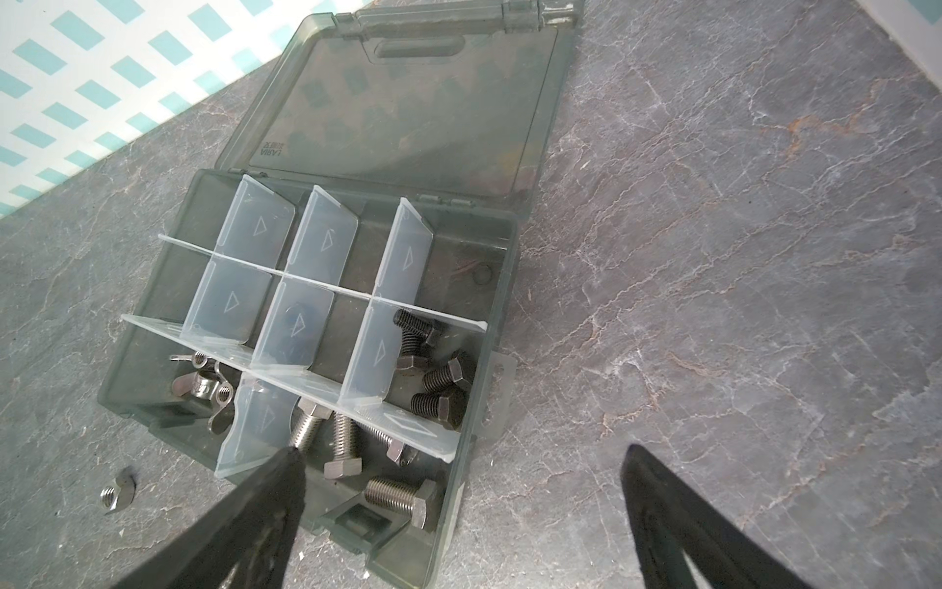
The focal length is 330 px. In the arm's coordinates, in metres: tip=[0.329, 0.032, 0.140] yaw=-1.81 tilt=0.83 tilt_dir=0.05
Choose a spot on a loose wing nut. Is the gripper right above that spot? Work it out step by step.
Loose wing nut: pixel (117, 492)
Going straight down, the gripper lands at: (520, 430)
Gap right in the picture ≈ -0.343 m
Gap up in the picture ≈ -0.052 m
Picture right, in the arm's axes = (cos(yaw), sin(yaw)) = (cos(-1.81), sin(-1.81)) = (-0.237, -0.972)
Picture up, in the arm's axes = (-sin(yaw), cos(yaw)) = (0.972, -0.237)
Move = gap right × picture right + gap up × picture up = -0.343 × (-0.237, -0.972) + (-0.052) × (0.972, -0.237) = (0.031, 0.346) m
Target = tip + move = (0.329, 0.032) + (0.031, 0.346) = (0.360, 0.378) m
Distance to move = √(0.031² + 0.346²) = 0.347 m
Lined up (within 0.02 m)? 0.347 ≥ 0.02, so no
